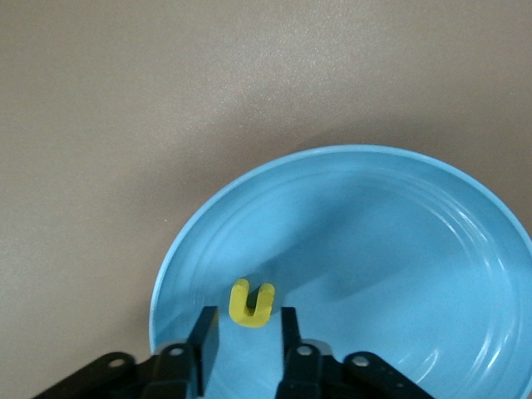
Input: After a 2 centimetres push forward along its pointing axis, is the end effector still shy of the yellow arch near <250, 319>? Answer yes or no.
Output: No.
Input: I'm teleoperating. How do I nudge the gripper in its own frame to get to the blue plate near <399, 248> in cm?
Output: Right by 7.9 centimetres; up by 3.8 centimetres; forward by 0.8 centimetres.
